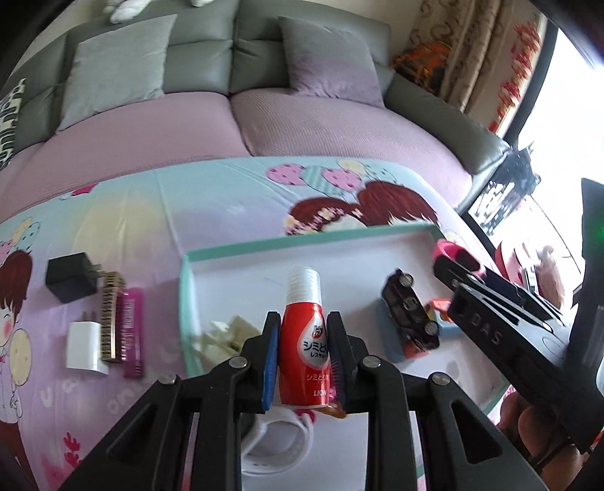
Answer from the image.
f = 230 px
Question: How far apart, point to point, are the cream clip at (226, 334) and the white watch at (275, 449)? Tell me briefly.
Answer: About 3.8 inches.

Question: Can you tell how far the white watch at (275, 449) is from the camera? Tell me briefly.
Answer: 5.0 inches, roughly.

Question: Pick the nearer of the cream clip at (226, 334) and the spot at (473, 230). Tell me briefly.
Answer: Looks like the cream clip at (226, 334).

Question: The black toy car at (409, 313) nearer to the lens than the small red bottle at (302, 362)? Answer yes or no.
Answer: no

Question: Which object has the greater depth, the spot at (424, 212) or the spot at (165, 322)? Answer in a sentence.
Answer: The spot at (424, 212) lies farther out.

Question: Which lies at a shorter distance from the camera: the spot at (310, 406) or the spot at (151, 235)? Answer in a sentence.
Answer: The spot at (310, 406) is closer.

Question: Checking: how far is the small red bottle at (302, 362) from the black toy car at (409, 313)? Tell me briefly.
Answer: Just about 4.1 inches.

